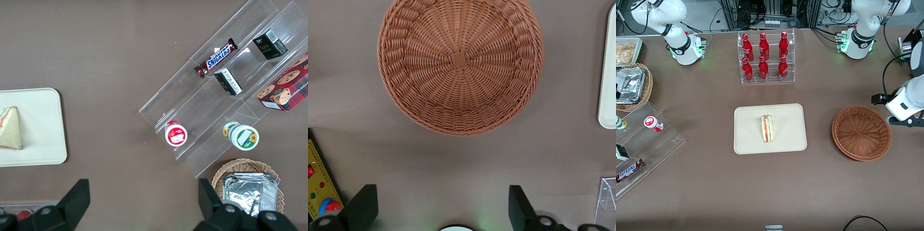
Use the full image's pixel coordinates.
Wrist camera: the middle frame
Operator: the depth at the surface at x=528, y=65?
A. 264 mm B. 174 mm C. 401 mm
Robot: C
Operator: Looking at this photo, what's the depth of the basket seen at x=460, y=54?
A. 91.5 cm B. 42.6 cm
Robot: B
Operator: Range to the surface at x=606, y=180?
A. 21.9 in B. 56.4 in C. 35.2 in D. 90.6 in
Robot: A
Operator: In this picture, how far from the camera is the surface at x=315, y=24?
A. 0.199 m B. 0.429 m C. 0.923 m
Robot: B
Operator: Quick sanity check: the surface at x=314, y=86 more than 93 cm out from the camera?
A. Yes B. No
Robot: B
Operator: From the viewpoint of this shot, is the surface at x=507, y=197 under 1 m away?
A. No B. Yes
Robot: B
